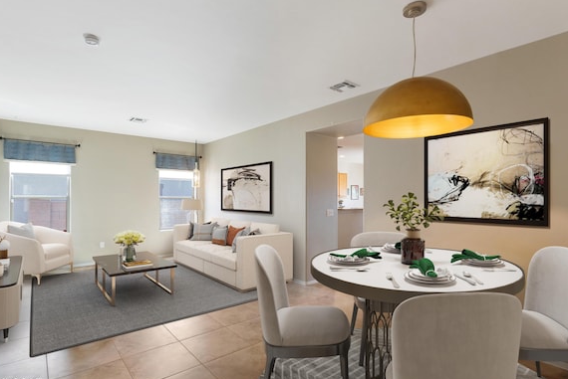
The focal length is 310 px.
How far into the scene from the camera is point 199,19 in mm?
2165

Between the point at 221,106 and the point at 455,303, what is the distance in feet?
12.6

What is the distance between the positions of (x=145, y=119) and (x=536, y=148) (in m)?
4.89

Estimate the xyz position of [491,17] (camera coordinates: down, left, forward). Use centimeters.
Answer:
(-119, -143, 220)

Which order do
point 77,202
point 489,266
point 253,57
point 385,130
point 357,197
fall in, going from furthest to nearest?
1. point 357,197
2. point 77,202
3. point 253,57
4. point 385,130
5. point 489,266

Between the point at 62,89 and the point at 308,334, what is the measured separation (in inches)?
148

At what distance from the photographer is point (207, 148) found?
693 cm

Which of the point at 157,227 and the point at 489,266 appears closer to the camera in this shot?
the point at 489,266

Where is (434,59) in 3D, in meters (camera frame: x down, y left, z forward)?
(-1.18, -1.36, 2.86)

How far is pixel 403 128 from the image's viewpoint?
2180mm

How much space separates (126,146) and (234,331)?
4.61m

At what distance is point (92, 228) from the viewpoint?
220 inches

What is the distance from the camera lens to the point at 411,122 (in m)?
2.12

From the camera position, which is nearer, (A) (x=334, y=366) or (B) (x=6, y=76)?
(A) (x=334, y=366)

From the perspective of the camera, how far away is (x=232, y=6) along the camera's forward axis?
2.03 metres

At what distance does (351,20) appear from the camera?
2.21 m

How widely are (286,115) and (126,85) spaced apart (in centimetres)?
225

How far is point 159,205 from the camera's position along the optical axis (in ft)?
21.2

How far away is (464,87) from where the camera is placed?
295cm

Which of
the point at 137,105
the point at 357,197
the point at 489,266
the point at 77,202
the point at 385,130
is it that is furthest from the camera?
the point at 357,197

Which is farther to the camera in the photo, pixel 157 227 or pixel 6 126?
pixel 157 227

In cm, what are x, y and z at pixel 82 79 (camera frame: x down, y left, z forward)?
(-116, 212, 320)

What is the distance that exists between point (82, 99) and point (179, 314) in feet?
9.68
